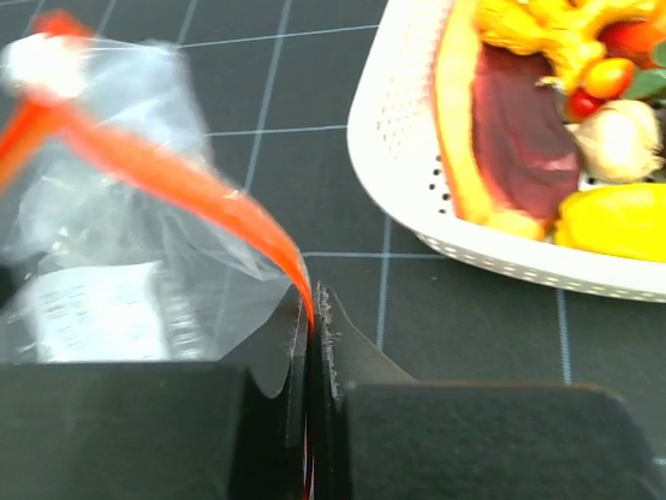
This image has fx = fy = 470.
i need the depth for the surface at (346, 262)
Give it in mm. Its depth is about 314 mm.
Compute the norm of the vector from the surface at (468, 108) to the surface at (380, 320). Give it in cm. That's roughly 14.8 cm.
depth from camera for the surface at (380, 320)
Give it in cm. Somewhere near 29.3 cm.
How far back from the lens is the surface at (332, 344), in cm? Close to 9.5 cm.
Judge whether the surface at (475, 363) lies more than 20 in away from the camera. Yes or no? no
